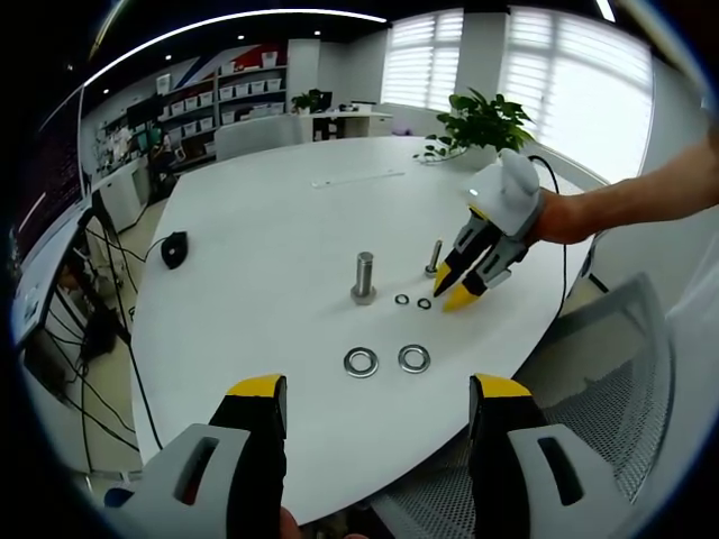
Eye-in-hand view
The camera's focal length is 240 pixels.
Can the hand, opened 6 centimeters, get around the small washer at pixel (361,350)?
Yes.
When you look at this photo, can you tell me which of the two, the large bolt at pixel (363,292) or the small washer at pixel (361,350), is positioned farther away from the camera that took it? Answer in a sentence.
Between the small washer at pixel (361,350) and the large bolt at pixel (363,292), the one that lies farther from the camera is the large bolt.
